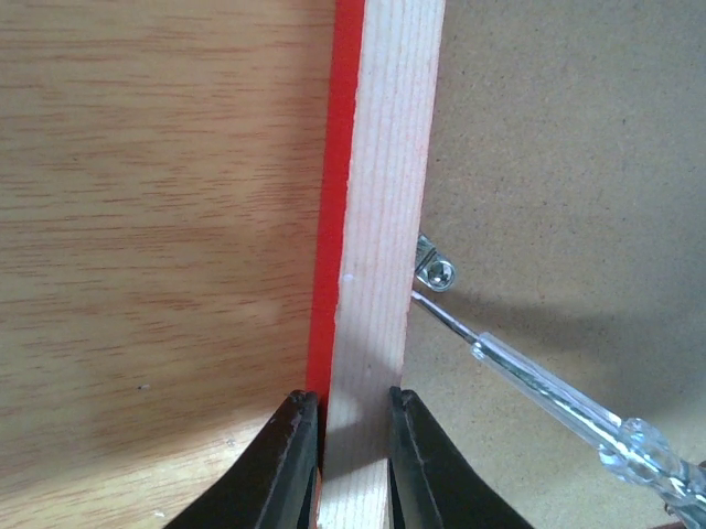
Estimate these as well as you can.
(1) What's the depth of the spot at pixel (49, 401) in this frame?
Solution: Looks like 89mm.
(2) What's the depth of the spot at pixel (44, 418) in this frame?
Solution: Looks like 90mm.
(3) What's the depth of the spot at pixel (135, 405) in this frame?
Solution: Looks like 95mm.
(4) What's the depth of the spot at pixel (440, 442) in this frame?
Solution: Looks like 69mm.
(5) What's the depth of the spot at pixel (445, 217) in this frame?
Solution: Looks like 107mm.
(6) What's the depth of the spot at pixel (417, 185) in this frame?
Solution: Looks like 84mm.
